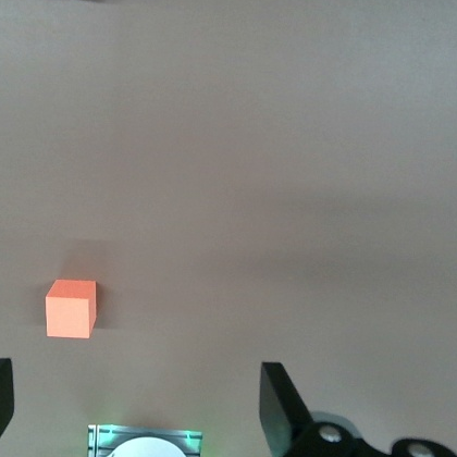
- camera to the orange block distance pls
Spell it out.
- fifty-nine centimetres
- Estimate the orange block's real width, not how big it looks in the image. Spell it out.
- seven centimetres
